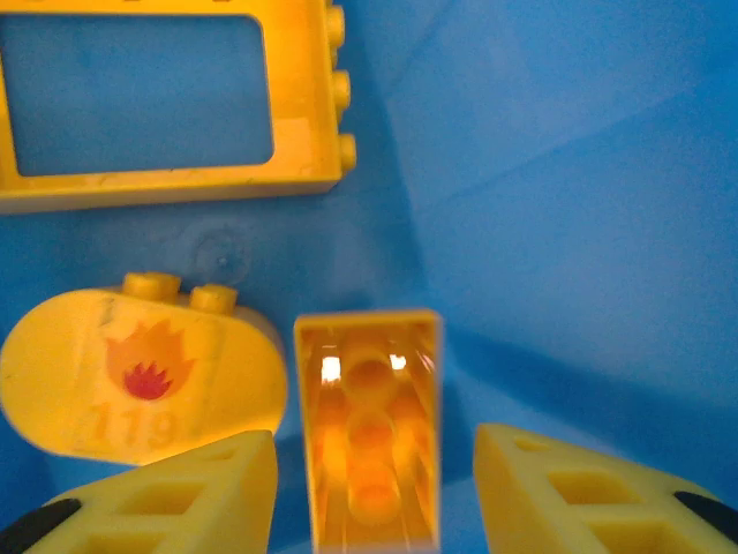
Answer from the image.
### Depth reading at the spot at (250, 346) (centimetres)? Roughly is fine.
about 11 cm

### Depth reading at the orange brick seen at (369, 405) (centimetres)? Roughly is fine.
about 12 cm

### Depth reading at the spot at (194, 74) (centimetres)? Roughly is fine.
about 13 cm

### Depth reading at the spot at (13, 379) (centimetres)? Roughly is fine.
about 10 cm

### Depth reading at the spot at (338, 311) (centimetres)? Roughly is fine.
about 14 cm

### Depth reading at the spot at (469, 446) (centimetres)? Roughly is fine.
about 15 cm

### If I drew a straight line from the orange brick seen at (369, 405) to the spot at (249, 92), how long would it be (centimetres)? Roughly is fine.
about 10 cm

